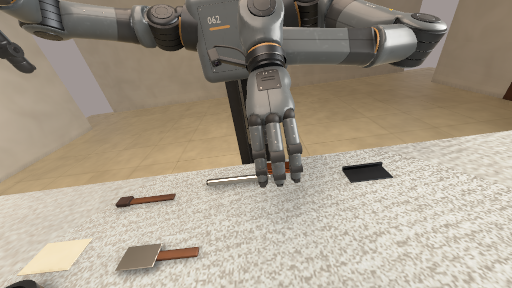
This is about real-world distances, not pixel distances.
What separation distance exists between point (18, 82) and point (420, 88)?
5.673m

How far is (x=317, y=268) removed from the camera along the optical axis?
0.229 meters

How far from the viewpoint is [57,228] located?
1.124ft

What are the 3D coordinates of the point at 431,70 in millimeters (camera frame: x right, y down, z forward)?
(3532, -1479, 3621)

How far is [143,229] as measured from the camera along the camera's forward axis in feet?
1.033

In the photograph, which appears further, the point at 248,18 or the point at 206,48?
the point at 206,48

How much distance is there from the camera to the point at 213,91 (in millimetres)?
3899

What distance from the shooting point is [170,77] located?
3.726 m

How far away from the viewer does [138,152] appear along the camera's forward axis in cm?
223.0

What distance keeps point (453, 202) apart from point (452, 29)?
3.881m

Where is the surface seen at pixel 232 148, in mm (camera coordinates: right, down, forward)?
(-263, 50, 2012)

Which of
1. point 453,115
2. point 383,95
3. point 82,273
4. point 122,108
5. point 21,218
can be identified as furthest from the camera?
point 122,108

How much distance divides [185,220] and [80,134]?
3.912 meters

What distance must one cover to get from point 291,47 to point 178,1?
151.76 inches

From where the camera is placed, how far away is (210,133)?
2430mm

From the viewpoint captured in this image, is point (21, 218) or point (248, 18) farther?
point (21, 218)

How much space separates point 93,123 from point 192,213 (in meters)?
4.498

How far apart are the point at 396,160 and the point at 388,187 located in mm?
94

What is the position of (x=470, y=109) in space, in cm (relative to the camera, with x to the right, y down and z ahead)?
(245.5, -39.5, 206.0)

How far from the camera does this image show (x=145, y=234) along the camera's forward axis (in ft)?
1.002

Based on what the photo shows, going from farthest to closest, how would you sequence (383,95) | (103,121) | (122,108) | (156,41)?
1. (122,108)
2. (103,121)
3. (383,95)
4. (156,41)

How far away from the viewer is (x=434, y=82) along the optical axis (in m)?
2.982

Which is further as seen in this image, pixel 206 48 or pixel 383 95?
pixel 383 95
